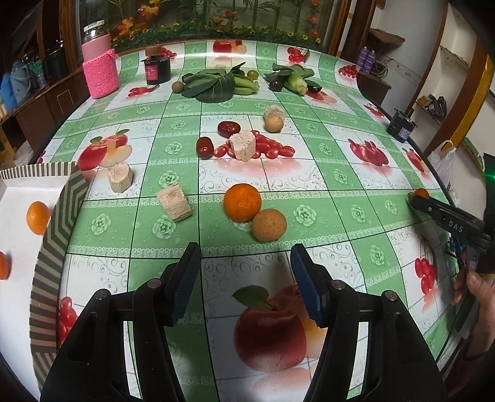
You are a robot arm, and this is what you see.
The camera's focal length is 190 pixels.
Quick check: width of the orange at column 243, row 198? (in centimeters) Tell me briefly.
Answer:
The width across the orange at column 243, row 198 works out to 3.0 centimeters.
